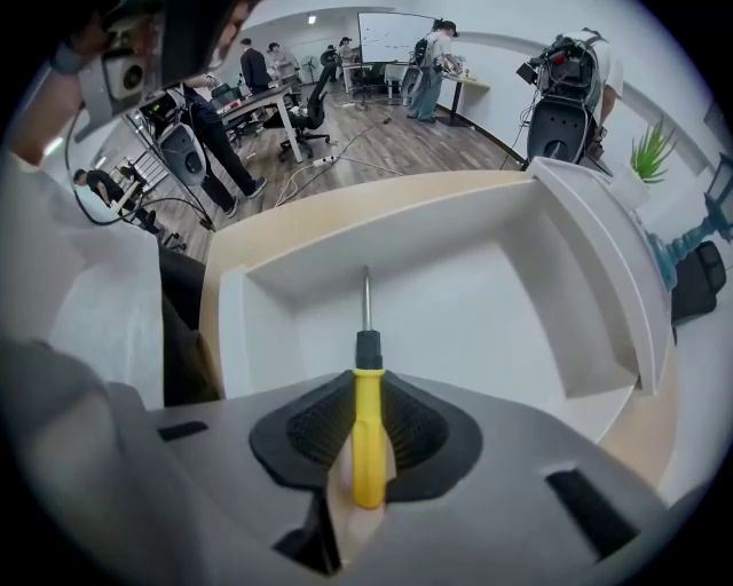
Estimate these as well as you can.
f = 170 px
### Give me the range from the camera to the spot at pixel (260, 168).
158.1 cm.

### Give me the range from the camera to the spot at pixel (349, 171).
139.0 cm.

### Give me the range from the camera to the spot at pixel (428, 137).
161.0 cm.

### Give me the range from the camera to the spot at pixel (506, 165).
139.8 cm.

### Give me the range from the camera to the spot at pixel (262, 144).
189.4 cm.

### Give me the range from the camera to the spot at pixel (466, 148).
151.5 cm.

